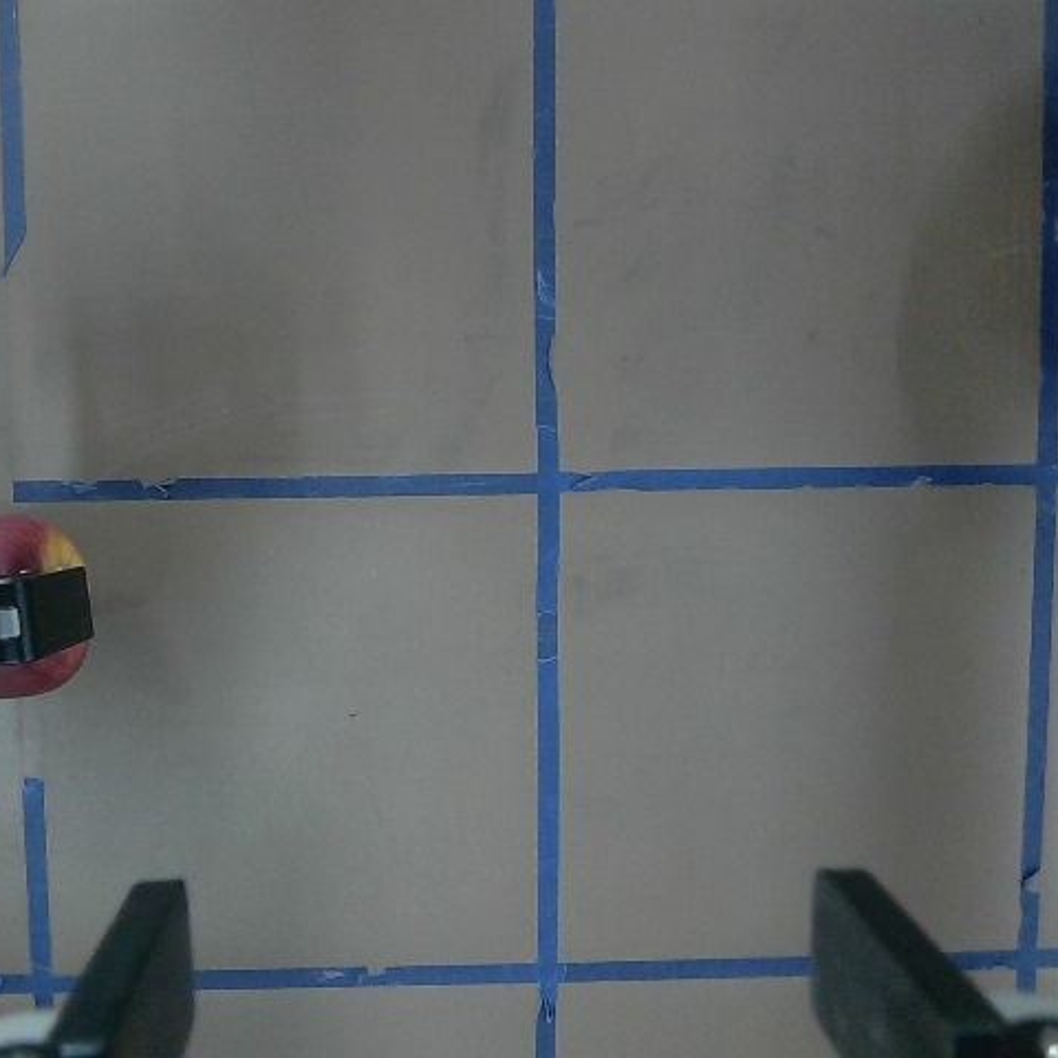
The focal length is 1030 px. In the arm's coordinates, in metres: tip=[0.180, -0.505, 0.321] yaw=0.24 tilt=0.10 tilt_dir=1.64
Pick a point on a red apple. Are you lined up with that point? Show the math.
Red apple: pixel (5, 545)
Where the gripper would land: (436, 643)
Offset right in the image ≈ -0.170 m
Offset up in the image ≈ 0.053 m
Image right, in the arm's axes = (cos(yaw), sin(yaw)) = (cos(0.24), sin(0.24)) = (0.971, 0.238)
Image up, in the arm's axes = (-sin(yaw), cos(yaw)) = (-0.238, 0.971)
Move = offset right × image right + offset up × image up = -0.170 × (0.971, 0.238) + 0.053 × (-0.238, 0.971) = (-0.178, 0.011) m
Goal = tip + move = (0.180, -0.505) + (-0.178, 0.011) = (0.002, -0.494) m
Length of the move = √((-0.178)² + 0.011²) = 0.178 m
Lined up (within 0.02 m)? 0.178 ≥ 0.02, so no
